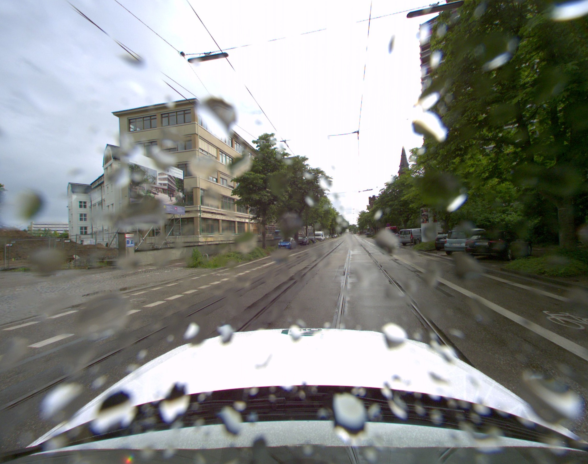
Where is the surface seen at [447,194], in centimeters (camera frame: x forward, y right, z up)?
(2192, 1362, 328)

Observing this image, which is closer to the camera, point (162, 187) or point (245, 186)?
point (162, 187)

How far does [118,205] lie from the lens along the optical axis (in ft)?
157

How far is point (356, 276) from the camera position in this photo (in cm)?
873

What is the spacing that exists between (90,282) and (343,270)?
1020cm

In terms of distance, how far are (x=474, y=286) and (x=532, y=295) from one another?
1.20 meters

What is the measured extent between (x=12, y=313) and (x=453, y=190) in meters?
26.2

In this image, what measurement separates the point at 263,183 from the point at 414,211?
102 ft

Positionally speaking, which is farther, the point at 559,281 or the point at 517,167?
the point at 517,167

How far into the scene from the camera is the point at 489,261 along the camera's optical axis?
11.5m

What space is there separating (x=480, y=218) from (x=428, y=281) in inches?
865

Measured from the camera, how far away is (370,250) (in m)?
21.5

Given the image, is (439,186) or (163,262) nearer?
(163,262)

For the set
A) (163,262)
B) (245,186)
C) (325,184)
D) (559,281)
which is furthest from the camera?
(325,184)

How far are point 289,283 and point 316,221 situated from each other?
155 feet

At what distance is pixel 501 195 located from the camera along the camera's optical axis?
3606 cm

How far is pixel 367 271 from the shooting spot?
9.69 m

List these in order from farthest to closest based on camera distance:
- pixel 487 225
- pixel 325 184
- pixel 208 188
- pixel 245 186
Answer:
pixel 208 188 > pixel 325 184 > pixel 487 225 > pixel 245 186

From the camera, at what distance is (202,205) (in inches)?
1452

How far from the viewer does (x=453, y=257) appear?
13732 mm

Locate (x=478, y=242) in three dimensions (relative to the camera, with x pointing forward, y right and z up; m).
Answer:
(11.89, 8.94, -0.49)

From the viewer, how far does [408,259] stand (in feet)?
45.1

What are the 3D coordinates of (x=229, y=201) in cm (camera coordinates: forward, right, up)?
(4768, -1227, 572)
